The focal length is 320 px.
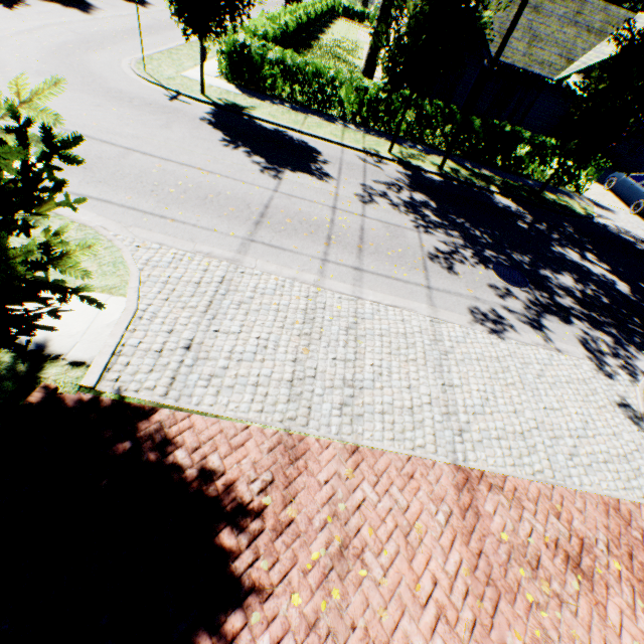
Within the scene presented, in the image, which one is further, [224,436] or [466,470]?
[466,470]

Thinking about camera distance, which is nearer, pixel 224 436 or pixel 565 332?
pixel 224 436

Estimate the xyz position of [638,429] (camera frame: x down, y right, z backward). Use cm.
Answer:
(217, 642, -653)

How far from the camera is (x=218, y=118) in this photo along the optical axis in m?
12.1

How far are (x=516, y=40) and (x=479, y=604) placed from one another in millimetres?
29953

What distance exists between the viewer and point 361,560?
147 inches

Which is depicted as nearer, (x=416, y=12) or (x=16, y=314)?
(x=16, y=314)

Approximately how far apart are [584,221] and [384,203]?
10.4 m

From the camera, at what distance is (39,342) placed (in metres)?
4.65

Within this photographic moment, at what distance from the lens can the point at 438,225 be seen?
34.7 feet

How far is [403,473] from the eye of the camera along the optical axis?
15.5ft

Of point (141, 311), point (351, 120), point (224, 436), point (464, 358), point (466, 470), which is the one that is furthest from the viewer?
point (351, 120)

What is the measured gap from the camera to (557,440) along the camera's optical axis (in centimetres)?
587

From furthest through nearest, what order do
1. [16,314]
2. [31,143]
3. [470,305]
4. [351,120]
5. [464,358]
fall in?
[351,120]
[470,305]
[464,358]
[16,314]
[31,143]

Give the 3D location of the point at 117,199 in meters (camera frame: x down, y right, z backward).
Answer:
(-2.79, -4.68, -7.36)

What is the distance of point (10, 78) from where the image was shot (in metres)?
9.99

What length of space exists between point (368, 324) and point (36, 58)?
1542cm

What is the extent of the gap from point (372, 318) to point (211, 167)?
6725mm

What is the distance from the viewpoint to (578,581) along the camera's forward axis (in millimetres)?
4191

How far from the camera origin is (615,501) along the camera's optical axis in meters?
5.33

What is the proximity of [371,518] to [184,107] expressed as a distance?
1434 centimetres

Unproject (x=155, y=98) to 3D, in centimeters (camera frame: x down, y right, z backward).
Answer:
(-822, -611, -1182)

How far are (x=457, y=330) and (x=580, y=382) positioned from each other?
113 inches
